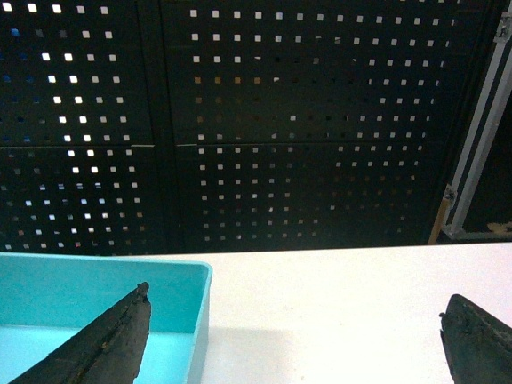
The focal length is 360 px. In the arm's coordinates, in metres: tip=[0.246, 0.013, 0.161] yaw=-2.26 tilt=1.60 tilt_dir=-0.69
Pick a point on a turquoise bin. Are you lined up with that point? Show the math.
Turquoise bin: pixel (15, 324)
Going straight down, the gripper lands: below the image
Gap right in the image ≈ -0.299 m
Gap up in the image ≈ 0.220 m
Image right, in the arm's axes = (cos(yaw), sin(yaw)) = (cos(-2.26), sin(-2.26)) = (-0.636, -0.772)
Image up, in the arm's axes = (-sin(yaw), cos(yaw)) = (0.772, -0.636)
Move = gap right × image right + gap up × image up = -0.299 × (-0.636, -0.772) + 0.220 × (0.772, -0.636) = (0.360, 0.091) m
New position = tip + move = (0.246, 0.013) + (0.360, 0.091) = (0.606, 0.104) m
Distance to move = √(0.360² + 0.091²) = 0.371 m
Lined up (within 0.02 m)? 0.371 ≥ 0.02, so no
